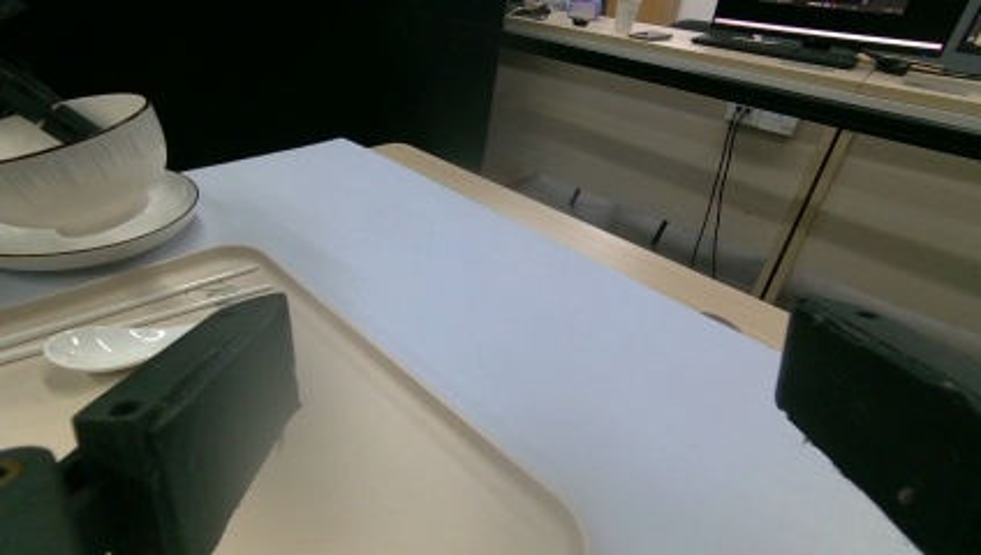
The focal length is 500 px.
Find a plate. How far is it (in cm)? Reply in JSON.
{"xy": [35, 248], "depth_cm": 40.5}
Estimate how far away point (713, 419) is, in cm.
32.3
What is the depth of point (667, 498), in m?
0.271
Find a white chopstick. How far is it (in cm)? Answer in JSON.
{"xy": [172, 313], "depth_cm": 36.0}
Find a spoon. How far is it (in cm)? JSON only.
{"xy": [96, 348], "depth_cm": 30.2}
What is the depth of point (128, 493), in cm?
5.6
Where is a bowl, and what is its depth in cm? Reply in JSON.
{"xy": [77, 183], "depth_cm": 31.7}
